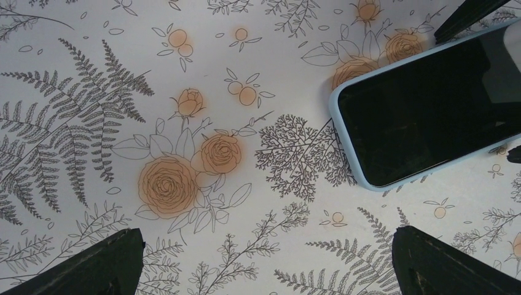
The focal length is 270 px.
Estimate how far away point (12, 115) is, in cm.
17.3
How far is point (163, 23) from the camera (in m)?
0.178
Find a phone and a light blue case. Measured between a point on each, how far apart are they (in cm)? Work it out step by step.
Phone: at (427, 110), depth ≈ 17.6 cm
Light blue case: at (359, 175), depth ≈ 17.6 cm
Difference in the image plane ≈ 6.3 cm
Depth difference = 17.6 − 17.6 = 0.0 cm
Straight-line distance = √(difference in the image plane² + depth difference²) = √(6.3² + 0.0²) = 6.3 cm
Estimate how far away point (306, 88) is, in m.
0.182
